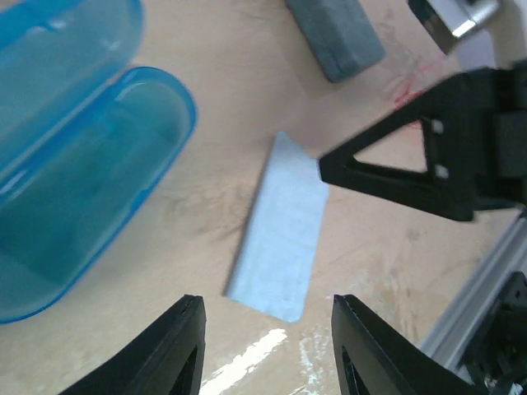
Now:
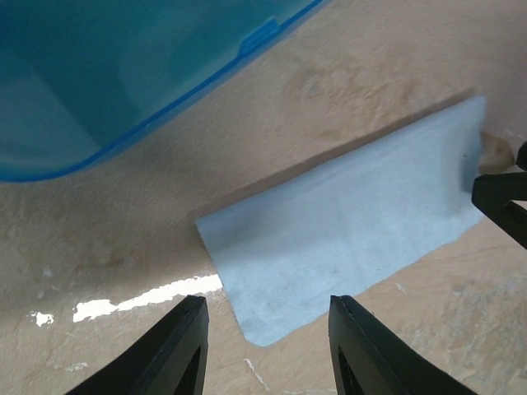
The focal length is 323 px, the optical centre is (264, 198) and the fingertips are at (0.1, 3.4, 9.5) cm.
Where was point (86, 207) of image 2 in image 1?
[59, 330]
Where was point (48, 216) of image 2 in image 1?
[34, 345]
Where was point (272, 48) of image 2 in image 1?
[149, 197]
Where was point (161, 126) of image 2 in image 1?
[98, 261]
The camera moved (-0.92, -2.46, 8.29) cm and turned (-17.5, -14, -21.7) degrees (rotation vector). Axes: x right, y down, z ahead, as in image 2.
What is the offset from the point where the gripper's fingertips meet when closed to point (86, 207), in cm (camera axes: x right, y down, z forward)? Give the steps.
Same point in image 1: (59, 330)
Lens distortion: small
With the camera's turn undone = (59, 330) rotated by (17.5, 14, 21.7) degrees = (150, 161)
Disparity in x = 150 − 86 = 64 px
Pixels from centre = 150 − 264 = -114 px
Depth = (focal length × move right − pixels from centre × move ahead) ÷ disparity = (323 × (-0.92) − (-114) × 8.29) ÷ 64 = (-297.16 − (-945.06)) ÷ 64 = 647.9 ÷ 64 = 10.1 cm
Right of the camera = (x − centre x) × depth ÷ focal length = (86 − 264) × 10.1 ÷ 323 = -5.6 cm
Down from the camera = (y − centre y) × depth ÷ focal length = (207 − 198) × 10.1 ÷ 323 = 0.3 cm
From the fingertips = (right, down, depth) − fingertips = (-5.6, 0.3, 10.1) − (0.1, 3.4, 9.5) = (-5.7, -3.1, 0.6) cm
Between the fingers? no
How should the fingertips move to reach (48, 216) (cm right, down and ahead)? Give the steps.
Same point in image 1: (34, 345)
Lens distortion: small
With the camera's turn undone = (34, 345) rotated by (17.5, 14, 21.7) degrees = (130, 164)
Disparity in x = 130 − 48 = 82 px
Pixels from centre = 130 − 264 = -134 px
Depth = (focal length × move right − pixels from centre × move ahead) ÷ disparity = (323 × (-0.92) − (-134) × 8.29) ÷ 82 = (-297.16 − (-1110.86)) ÷ 82 = 813.7 ÷ 82 = 9.9 cm
Right of the camera = (x − centre x) × depth ÷ focal length = (48 − 264) × 9.9 ÷ 323 = -6.6 cm
Down from the camera = (y − centre y) × depth ÷ focal length = (216 − 198) × 9.9 ÷ 323 = 0.6 cm
From the fingertips = (right, down, depth) − fingertips = (-6.6, 0.6, 9.9) − (0.1, 3.4, 9.5) = (-6.7, -2.8, 0.4) cm
Between the fingers? no
